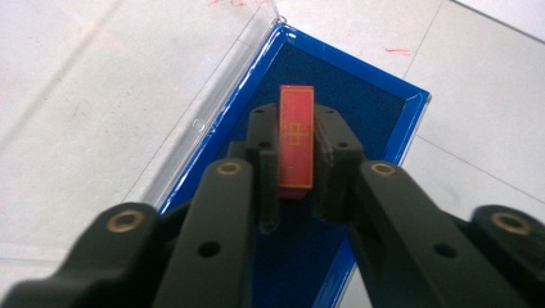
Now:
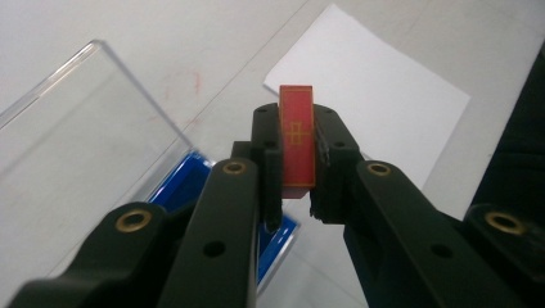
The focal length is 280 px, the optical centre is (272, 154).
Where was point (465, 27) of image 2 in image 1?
out of view
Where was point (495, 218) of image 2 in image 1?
on the gripper
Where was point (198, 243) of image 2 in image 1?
on the gripper
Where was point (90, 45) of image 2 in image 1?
out of view
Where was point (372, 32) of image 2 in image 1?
out of view
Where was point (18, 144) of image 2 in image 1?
[62, 49]
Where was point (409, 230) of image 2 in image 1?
on the gripper
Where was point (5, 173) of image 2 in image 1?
[56, 83]
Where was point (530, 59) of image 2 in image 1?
out of view
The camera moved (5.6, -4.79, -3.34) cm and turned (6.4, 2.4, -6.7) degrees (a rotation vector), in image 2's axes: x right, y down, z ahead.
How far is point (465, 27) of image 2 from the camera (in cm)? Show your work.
Match in image 1: out of view, so can't triangulate
Depth by eye ≈ 26.0 cm
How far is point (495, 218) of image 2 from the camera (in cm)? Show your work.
Match in image 1: it moves with the camera, so can't triangulate
Depth by eye ≈ 6.5 cm
